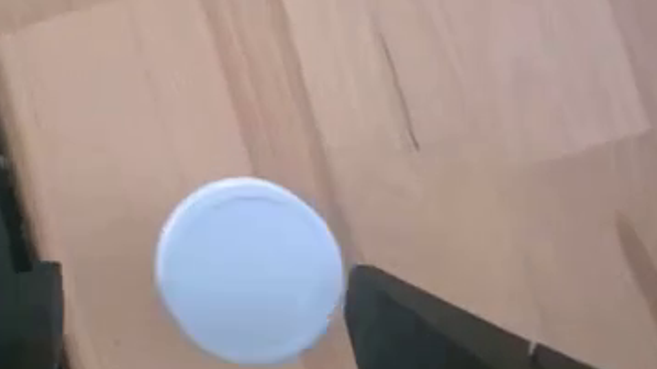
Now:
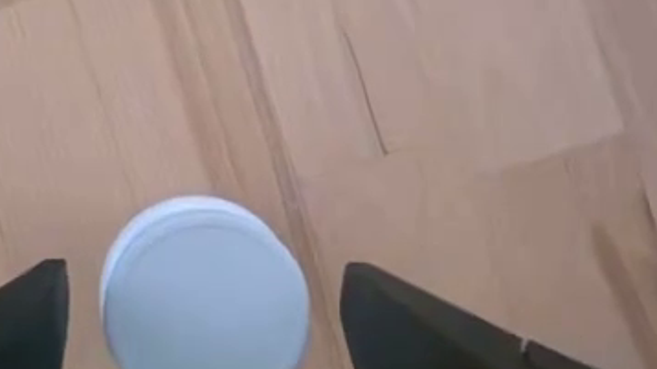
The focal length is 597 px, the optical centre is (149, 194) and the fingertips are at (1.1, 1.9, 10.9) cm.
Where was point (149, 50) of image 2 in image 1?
[199, 50]
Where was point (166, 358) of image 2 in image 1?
[215, 312]
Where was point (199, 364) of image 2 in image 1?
[244, 318]
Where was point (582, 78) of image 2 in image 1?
[609, 78]
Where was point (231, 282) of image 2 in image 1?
[273, 248]
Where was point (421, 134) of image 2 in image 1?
[450, 129]
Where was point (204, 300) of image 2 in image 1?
[250, 263]
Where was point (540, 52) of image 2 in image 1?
[567, 53]
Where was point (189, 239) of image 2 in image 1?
[238, 208]
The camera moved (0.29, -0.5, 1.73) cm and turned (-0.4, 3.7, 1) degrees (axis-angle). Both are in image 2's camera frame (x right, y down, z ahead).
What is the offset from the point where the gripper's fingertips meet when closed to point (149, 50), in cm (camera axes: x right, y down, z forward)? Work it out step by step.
Match in image 1: (199, 50)
Lens distortion: small
With the camera's turn undone = (199, 50) rotated by (0.4, -3.7, -1) degrees = (158, 46)
Disparity in x = 158 - 149 = 9 px, too small to triangulate
Depth by eye ≈ 17.1 cm
Right of the camera = (x - centre x) × depth / focal length = (149 - 149) × 17.1 / 597 = 0.0 cm
Down from the camera = (y - centre y) × depth / focal length = (50 - 194) × 17.1 / 597 = -4.1 cm
From the fingertips = (right, down, depth) - fingertips = (0.0, -4.1, 17.1) - (1.1, 1.9, 10.9) = (-1.1, -6.0, 6.2) cm
Would closing now pinch that exact spot? no
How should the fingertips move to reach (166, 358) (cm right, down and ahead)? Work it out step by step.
Match in image 1: (215, 312)
Lens distortion: small
With the camera's turn undone = (215, 312) rotated by (0.4, -3.7, -1) degrees = (178, 306)
Disparity in y = 306 - 358 = -52 px
Pixels from centre = 306 - 194 = 112 px
Depth = (focal length × move down - pixels from centre × move ahead) / disparity = (597 × (-0.5) - 112 × 1.73) / (-52) = (-298.5 - 193.76) / (-52) = -492.26 / (-52) = 9.5 cm
Right of the camera = (x - centre x) × depth / focal length = (166 - 149) × 9.5 / 597 = 0.3 cm
Down from the camera = (y - centre y) × depth / focal length = (358 - 194) × 9.5 / 597 = 2.6 cm
From the fingertips = (right, down, depth) - fingertips = (0.3, 2.6, 9.5) - (1.1, 1.9, 10.9) = (-0.8, 0.7, -1.4) cm
Would closing now pinch that exact spot? yes
